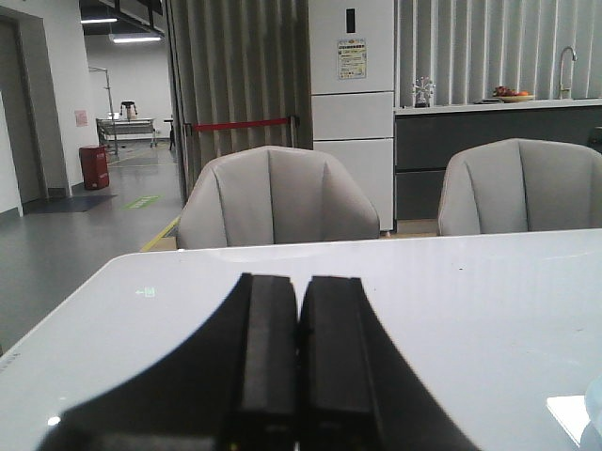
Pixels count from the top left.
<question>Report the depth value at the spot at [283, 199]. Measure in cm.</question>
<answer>120.4</answer>
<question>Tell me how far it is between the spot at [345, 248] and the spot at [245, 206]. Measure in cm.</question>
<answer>38.3</answer>
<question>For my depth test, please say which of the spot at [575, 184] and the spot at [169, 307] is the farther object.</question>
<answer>spot at [575, 184]</answer>
